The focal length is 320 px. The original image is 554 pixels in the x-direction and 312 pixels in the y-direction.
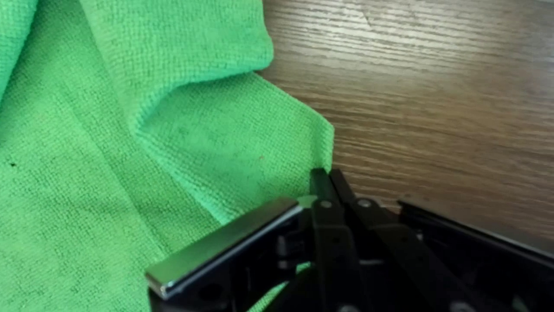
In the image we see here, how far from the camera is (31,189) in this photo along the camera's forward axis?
0.167m

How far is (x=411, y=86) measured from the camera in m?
0.176

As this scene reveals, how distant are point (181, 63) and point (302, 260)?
0.102 metres

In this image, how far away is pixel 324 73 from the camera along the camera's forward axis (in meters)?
0.172

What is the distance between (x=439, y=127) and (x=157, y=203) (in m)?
0.164

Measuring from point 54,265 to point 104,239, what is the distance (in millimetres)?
30

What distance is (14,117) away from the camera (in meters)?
0.164

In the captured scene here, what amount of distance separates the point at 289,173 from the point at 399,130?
0.067 metres

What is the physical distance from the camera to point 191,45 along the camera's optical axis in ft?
0.487

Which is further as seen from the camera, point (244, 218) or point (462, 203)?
point (462, 203)

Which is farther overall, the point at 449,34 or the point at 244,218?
the point at 449,34

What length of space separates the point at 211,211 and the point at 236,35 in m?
0.089

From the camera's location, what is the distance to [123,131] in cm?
16.8

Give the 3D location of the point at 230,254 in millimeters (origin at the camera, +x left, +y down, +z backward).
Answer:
(14, 29, -94)

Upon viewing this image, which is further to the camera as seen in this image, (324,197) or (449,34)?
(449,34)

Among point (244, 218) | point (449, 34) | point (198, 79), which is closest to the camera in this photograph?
point (244, 218)

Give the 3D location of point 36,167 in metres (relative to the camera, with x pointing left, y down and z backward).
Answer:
(0.125, 0.006, -0.166)

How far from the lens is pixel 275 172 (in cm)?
17.4

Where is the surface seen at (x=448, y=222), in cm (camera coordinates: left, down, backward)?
(-5.9, 2.2, -10.9)

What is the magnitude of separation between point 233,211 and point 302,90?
2.92 inches

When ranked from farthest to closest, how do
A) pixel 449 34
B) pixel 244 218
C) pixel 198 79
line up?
pixel 449 34
pixel 198 79
pixel 244 218

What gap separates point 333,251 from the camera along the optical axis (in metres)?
0.090

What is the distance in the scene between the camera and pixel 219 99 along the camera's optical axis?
16.9 centimetres
